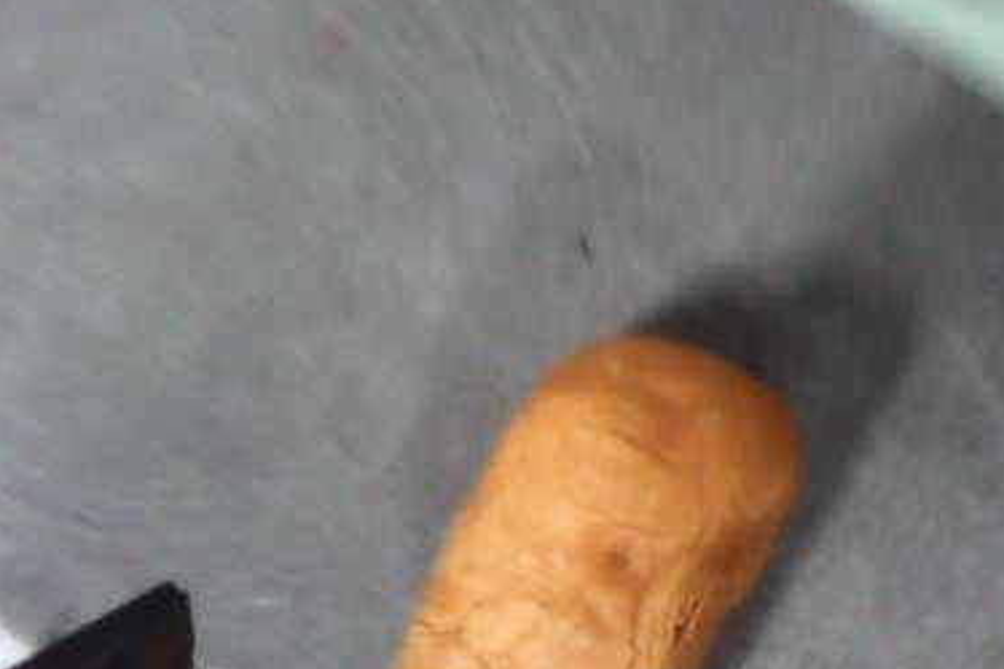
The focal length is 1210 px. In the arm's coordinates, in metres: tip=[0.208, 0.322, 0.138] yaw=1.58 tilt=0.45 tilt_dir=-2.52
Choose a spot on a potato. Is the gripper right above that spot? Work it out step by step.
Potato: at (597, 616)
Going straight down, the gripper lands at: (733, 520)
Error right in the picture: about -0.020 m
Error up in the picture: about -0.015 m
Picture right, in the arm's axes = (cos(yaw), sin(yaw)) = (cos(1.58), sin(1.58)) = (-0.009, 1.000)
Picture up, in the arm's axes = (-sin(yaw), cos(yaw)) = (-1.000, -0.009)
Move = error right * picture right + error up * picture up = -0.020 * (-0.009, 1.000) + (-0.015) * (-1.000, -0.009) = (0.015, -0.020) m
Goal = tip + move = (0.208, 0.322) + (0.015, -0.020) = (0.223, 0.302) m
Distance to move = sqrt(0.015^2 + (-0.020)^2) = 0.025 m
Lined up (within 0.02 m)? 0.025 >= 0.02, so no
